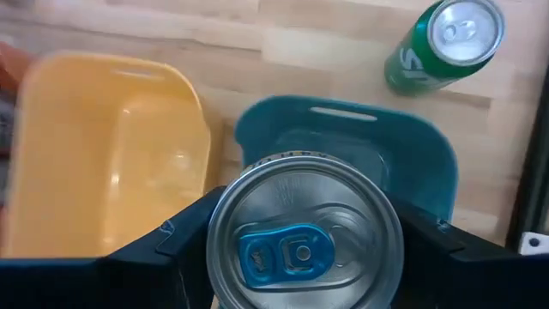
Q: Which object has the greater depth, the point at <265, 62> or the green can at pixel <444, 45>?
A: the point at <265, 62>
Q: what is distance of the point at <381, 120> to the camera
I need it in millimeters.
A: approximately 246mm
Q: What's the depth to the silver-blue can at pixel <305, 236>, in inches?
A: approximately 3.1in
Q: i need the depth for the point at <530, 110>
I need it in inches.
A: approximately 12.1in
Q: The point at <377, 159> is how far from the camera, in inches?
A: approximately 12.9in
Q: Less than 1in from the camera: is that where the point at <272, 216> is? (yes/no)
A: no
